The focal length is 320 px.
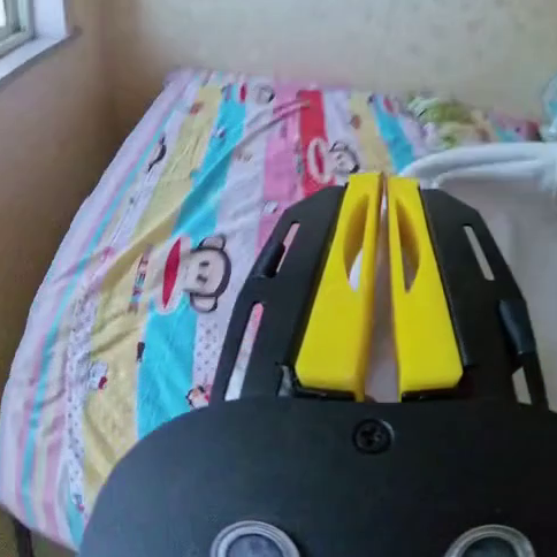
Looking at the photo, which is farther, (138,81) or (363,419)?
(138,81)

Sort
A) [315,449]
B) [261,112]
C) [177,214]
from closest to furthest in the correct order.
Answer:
[315,449]
[177,214]
[261,112]

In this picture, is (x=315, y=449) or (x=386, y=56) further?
(x=386, y=56)

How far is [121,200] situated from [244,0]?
893 mm

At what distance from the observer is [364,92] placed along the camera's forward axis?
3.885 feet

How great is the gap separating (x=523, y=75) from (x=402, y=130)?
74.6 centimetres

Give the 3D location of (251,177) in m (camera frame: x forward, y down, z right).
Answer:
(0.855, -0.261, -0.080)

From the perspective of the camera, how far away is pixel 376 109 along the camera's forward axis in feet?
3.60

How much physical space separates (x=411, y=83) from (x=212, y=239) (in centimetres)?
108.4

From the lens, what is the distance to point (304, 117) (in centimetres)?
104.0

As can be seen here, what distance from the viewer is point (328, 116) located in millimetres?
1056

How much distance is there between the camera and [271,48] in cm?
110.9

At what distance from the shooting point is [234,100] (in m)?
1.09

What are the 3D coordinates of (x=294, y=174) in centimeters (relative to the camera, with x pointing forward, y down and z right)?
(86.7, -28.1, 3.6)

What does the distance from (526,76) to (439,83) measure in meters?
0.46

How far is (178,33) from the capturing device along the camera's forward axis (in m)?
1.11

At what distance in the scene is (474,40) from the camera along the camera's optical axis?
90.4cm

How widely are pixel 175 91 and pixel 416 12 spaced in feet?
3.29

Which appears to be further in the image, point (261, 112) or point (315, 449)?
point (261, 112)

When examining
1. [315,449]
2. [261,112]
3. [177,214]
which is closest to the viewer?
[315,449]

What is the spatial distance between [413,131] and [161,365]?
1068mm

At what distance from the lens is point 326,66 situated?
3.710 ft

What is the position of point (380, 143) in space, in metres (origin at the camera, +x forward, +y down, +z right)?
(0.967, -0.441, 0.325)
